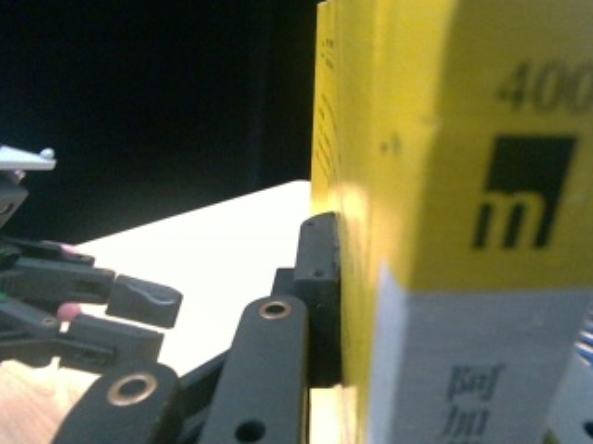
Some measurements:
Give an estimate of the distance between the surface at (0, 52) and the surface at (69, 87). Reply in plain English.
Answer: Straight-line distance, the surface at (0, 52) to the surface at (69, 87): 15.1 centimeters.
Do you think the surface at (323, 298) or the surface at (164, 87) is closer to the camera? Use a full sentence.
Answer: Measured from the camera, the closer of the surface at (323, 298) and the surface at (164, 87) is the surface at (323, 298).
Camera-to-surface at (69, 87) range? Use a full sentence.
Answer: The depth of the surface at (69, 87) is 110.9 centimeters.
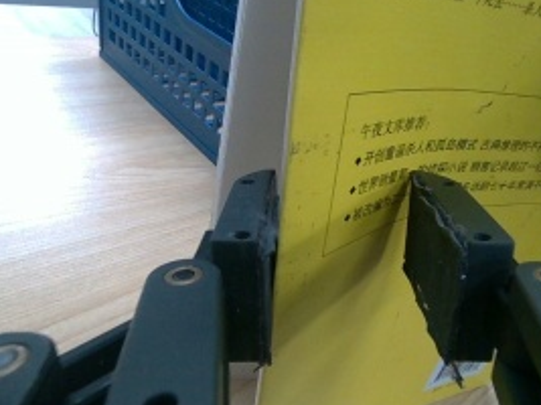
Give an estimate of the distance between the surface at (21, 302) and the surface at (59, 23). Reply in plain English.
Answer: Straight-line distance, the surface at (21, 302) to the surface at (59, 23): 168.5 centimeters.
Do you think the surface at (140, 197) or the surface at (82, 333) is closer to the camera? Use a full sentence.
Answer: Measured from the camera, the closer of the surface at (140, 197) and the surface at (82, 333) is the surface at (82, 333).
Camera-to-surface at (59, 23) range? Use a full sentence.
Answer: The depth of the surface at (59, 23) is 163.0 centimeters.
